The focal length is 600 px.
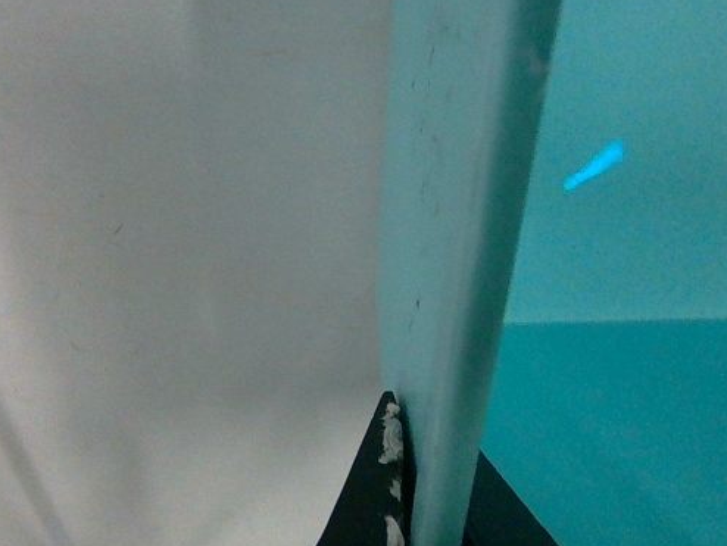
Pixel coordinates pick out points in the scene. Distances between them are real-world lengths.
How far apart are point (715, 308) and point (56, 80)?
0.19m

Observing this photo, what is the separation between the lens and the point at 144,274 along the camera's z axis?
0.16 m

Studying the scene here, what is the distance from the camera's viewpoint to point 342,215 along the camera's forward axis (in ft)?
0.51

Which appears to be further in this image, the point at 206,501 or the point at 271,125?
the point at 206,501

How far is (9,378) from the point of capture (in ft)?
0.53

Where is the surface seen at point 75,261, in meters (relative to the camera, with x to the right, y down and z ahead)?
(-0.075, -0.003, 0.151)

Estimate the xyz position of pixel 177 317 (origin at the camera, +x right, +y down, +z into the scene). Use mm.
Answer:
(-52, 12, 163)

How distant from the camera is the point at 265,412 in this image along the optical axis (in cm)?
18.0

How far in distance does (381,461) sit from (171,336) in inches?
4.16

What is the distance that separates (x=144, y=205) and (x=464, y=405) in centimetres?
11.3

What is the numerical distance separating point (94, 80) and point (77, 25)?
1.2 cm

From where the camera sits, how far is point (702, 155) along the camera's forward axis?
0.516ft

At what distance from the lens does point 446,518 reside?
0.07 metres

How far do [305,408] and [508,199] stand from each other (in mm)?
138

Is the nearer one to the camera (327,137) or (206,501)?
(327,137)

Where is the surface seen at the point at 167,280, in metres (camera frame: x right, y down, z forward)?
(-0.053, 0.002, 0.158)

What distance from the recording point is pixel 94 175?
0.469ft

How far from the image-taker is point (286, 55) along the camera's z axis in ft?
0.45

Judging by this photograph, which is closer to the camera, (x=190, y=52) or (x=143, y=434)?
(x=190, y=52)

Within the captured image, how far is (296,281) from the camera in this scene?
0.531 ft

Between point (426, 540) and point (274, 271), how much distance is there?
102 mm
